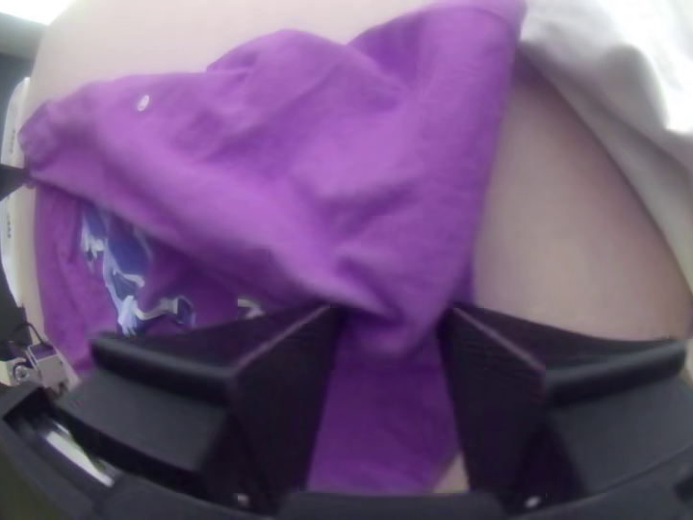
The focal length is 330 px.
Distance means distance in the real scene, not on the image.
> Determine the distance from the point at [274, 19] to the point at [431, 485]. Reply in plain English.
The real-world distance between the point at [274, 19] and the point at [431, 485] is approximately 12 in.
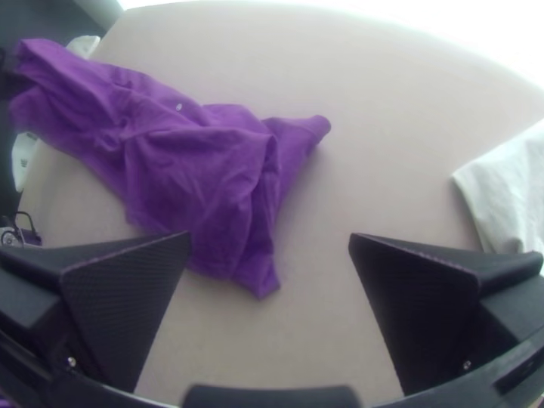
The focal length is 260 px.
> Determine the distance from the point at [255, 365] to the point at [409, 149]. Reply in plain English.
The real-world distance between the point at [255, 365] and the point at [409, 149] is approximately 11 in.
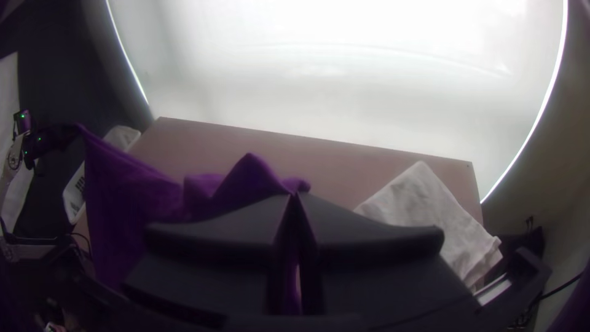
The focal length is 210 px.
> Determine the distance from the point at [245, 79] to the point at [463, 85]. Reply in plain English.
The real-world distance between the point at [245, 79] and the point at [463, 85] is approximately 27 in.
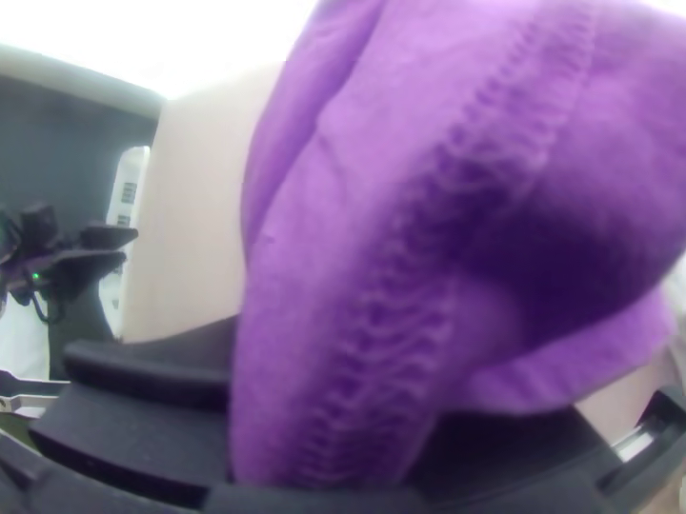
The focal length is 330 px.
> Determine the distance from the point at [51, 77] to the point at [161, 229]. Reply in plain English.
The real-world distance between the point at [51, 77] and the point at [161, 229] is approximately 42 in.
